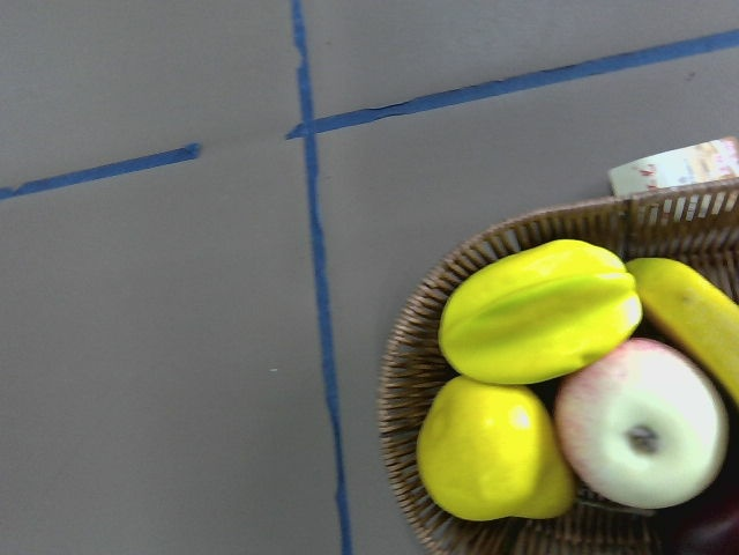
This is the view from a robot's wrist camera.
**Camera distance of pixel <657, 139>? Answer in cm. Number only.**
32.2

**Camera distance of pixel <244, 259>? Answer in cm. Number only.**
39.1

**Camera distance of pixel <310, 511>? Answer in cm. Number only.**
37.2

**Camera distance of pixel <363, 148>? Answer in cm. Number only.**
37.0

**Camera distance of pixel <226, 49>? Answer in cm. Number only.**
40.0

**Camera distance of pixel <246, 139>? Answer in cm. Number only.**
39.3

